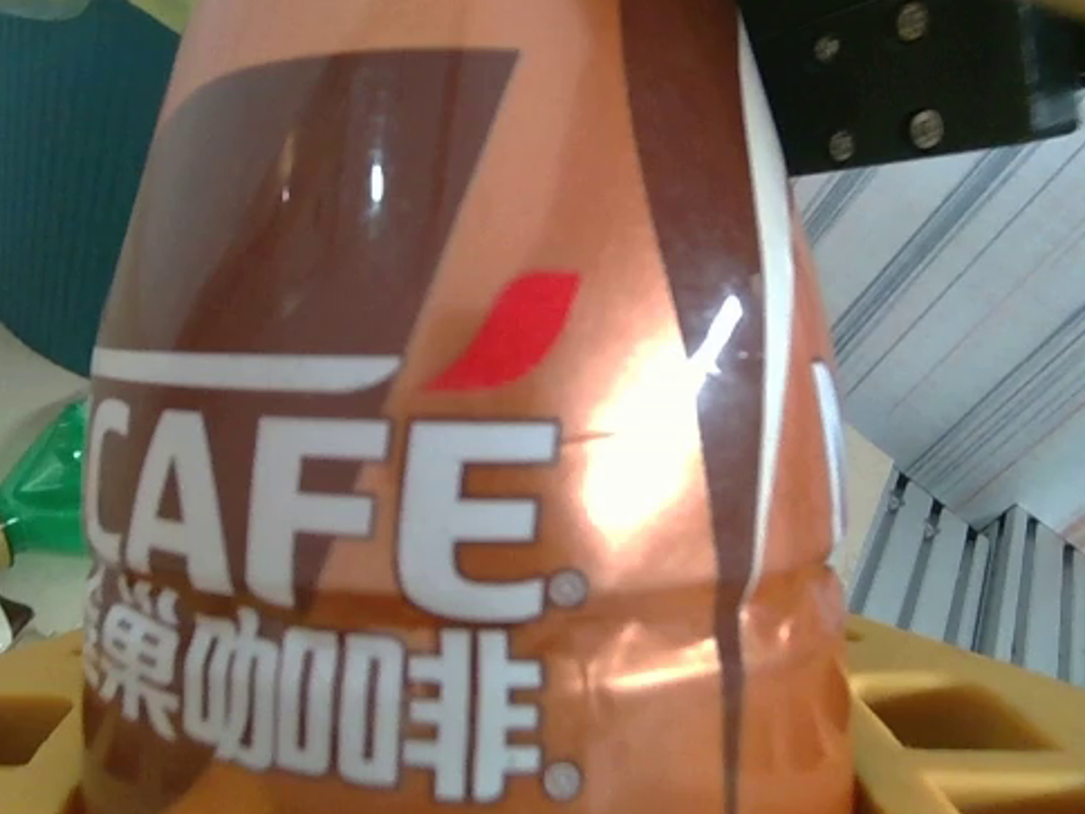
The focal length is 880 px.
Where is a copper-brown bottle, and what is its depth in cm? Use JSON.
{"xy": [465, 424], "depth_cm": 5.0}
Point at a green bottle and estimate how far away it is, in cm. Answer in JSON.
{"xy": [10, 519], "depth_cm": 31.7}
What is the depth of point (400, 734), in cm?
4.7
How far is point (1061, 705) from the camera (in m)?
0.063
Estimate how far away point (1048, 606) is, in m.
0.586
